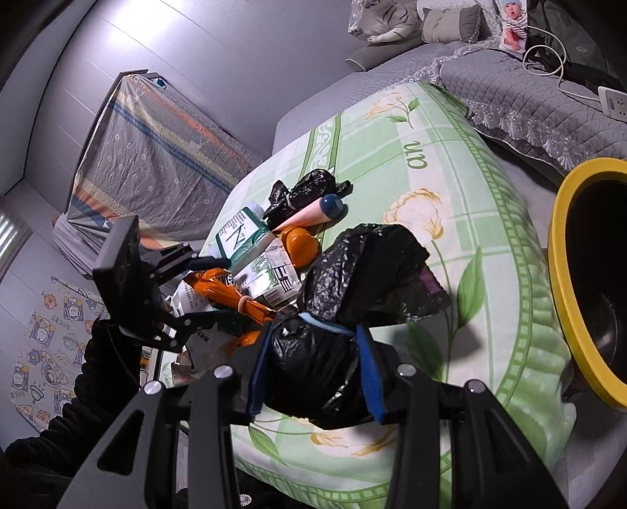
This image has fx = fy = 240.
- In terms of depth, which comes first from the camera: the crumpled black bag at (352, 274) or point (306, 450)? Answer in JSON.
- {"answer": "crumpled black bag at (352, 274)"}
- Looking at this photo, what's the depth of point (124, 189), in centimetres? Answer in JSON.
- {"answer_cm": 133.3}
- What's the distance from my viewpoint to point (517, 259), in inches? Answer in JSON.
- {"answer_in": 5.4}
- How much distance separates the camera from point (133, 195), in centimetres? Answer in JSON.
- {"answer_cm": 138.5}
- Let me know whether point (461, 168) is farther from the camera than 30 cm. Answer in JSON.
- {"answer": false}
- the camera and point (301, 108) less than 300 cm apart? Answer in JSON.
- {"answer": true}
